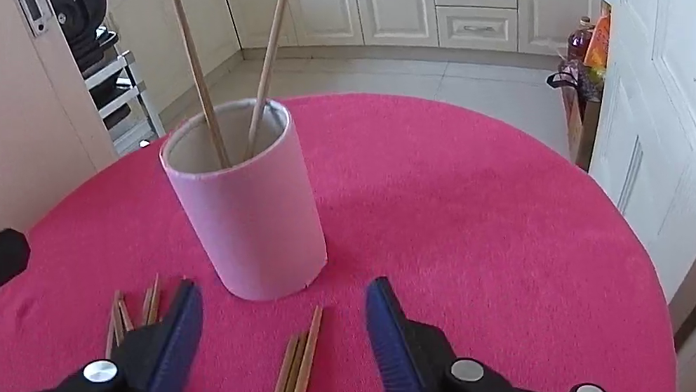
[INFO] the pink cup observed depth: 236mm
[INFO] width of the pink cup in scene: 75mm
[INFO] the pink cup actual length: 131mm
[INFO] the round pink table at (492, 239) depth estimate: 274mm
